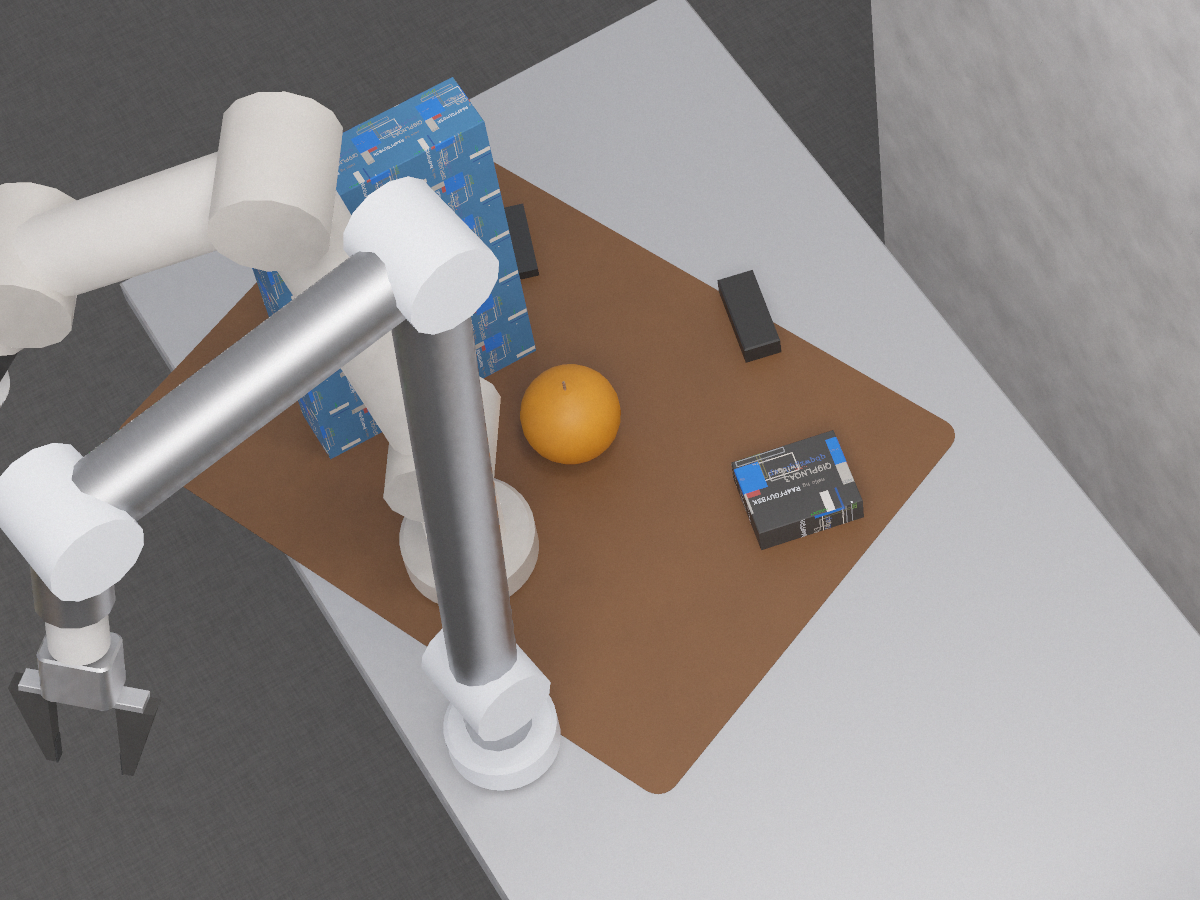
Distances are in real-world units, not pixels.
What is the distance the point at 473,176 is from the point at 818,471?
373 millimetres

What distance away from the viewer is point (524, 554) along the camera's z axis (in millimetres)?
2608

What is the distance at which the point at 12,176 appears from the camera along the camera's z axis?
404.9 centimetres

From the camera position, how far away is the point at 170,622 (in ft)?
12.090

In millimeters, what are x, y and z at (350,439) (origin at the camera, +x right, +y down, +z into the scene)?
(-208, -9, 2707)

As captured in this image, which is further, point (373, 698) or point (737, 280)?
point (373, 698)

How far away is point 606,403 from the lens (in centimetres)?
264.0

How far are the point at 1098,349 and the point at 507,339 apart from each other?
64.1 cm

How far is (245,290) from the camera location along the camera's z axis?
2.818 metres

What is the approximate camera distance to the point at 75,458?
6.669 feet

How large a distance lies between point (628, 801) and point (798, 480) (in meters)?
0.302

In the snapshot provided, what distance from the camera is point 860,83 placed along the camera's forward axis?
398.3cm

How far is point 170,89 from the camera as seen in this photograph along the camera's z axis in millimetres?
4096

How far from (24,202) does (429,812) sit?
1.303 metres

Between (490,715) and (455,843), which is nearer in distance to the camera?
(490,715)

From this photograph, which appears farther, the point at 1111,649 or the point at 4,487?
the point at 1111,649

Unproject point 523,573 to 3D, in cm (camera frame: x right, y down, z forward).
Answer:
(-6.2, 10.0, 261.6)
